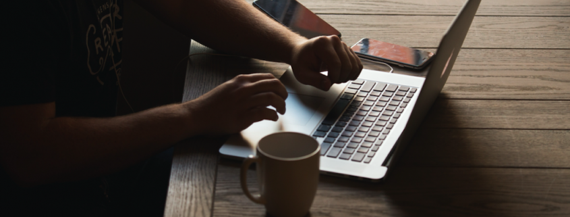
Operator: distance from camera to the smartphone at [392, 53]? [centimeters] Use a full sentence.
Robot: The camera is separated from the smartphone at [392, 53] by 128.4 centimeters.
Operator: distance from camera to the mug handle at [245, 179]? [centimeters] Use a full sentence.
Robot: The camera is separated from the mug handle at [245, 179] by 81.9 centimeters.
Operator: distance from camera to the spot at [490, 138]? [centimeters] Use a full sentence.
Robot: The camera is separated from the spot at [490, 138] by 102.1 centimeters.
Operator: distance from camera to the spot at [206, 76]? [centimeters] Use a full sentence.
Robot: The camera is separated from the spot at [206, 76] by 119.7 centimeters.
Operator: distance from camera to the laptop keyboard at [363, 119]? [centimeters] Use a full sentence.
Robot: The camera is separated from the laptop keyboard at [363, 119] by 104.0 centimeters.
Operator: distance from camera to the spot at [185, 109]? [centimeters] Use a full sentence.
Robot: The camera is separated from the spot at [185, 109] by 101.9 centimeters.
